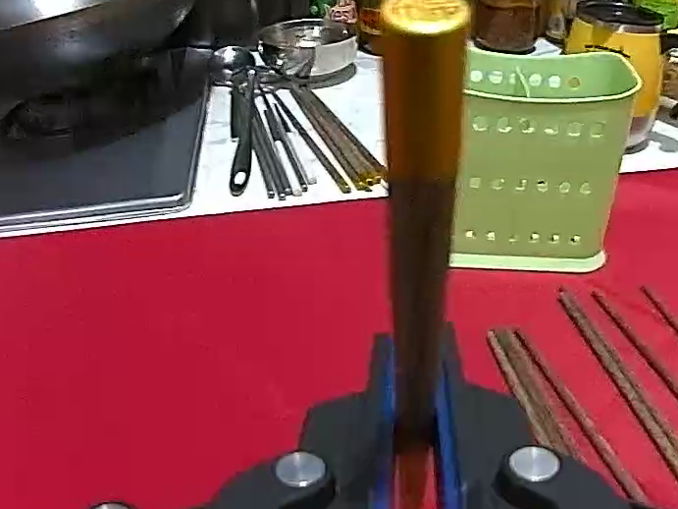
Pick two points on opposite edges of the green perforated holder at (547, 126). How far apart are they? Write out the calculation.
Actual size ~ 15.2 cm
Edges: (538, 270), (554, 55)
Size in the image = sqrt((554 - 538)**2 + (270 - 55)**2) = 216 px
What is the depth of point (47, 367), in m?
0.31
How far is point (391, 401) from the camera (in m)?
0.10
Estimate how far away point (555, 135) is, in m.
0.35
